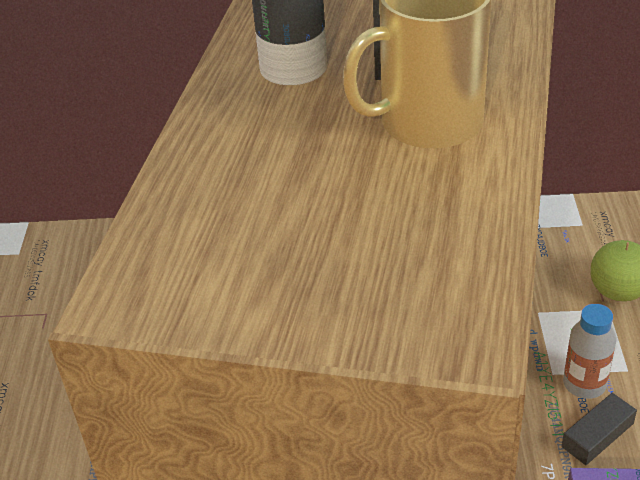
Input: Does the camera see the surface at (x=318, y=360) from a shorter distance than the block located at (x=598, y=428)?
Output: yep
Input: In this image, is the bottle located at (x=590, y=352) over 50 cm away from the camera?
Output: yep
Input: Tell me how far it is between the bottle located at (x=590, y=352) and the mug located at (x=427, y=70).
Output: approx. 38.3 cm
